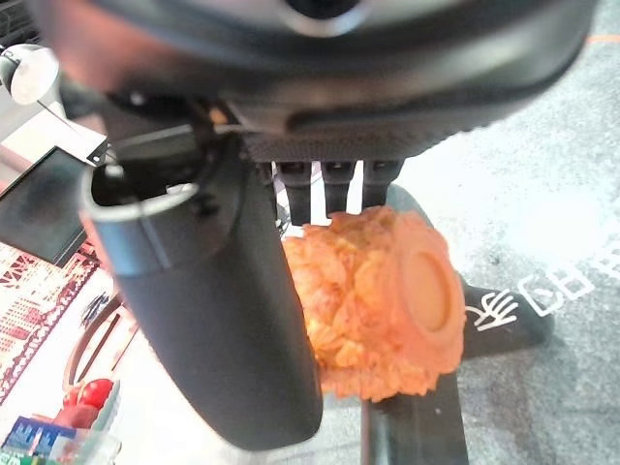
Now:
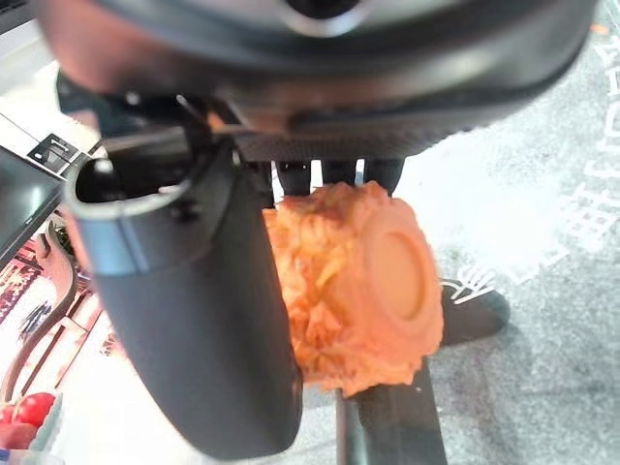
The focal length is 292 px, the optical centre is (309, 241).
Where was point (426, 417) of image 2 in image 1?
[450, 437]
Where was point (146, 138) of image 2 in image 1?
moved
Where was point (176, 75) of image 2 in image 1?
on the gripper
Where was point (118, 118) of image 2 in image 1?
on the gripper
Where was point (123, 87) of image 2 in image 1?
on the gripper
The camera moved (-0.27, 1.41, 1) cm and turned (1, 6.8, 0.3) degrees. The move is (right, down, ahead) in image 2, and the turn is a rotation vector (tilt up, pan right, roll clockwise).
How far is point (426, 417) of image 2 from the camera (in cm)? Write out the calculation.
Same point in image 1: (450, 437)
Lens distortion: small
Corrected for the turn = (450, 437) rotated by (-1, -6.8, -0.3) degrees = (412, 434)
Disparity in y = 434 − 417 = 17 px
Pixels from centre = 434 − 241 = 193 px
Depth = (focal length × move down − pixels from centre × move ahead) ÷ disparity = (292 × 1.41 − 193 × 1) ÷ 17 = (411.72 − 193) ÷ 17 = 218.72 ÷ 17 = 12.9 cm
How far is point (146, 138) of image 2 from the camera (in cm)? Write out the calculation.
Same point in image 1: it moved, so can't triangulate
Estimated depth ≈ 4.4 cm
